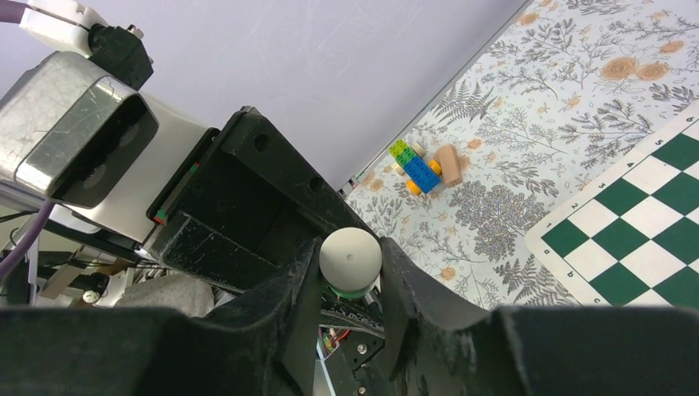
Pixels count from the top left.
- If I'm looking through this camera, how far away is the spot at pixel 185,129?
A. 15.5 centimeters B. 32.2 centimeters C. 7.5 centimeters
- A
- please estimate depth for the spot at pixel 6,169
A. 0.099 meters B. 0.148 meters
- A
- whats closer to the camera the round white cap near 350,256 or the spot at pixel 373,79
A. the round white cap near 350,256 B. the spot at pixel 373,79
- A
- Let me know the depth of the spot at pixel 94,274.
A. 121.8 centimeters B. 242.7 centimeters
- A
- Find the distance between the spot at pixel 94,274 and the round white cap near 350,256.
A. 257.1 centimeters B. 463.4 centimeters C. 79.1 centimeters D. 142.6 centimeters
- D
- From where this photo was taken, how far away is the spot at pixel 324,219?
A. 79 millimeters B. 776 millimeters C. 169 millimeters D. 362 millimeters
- C
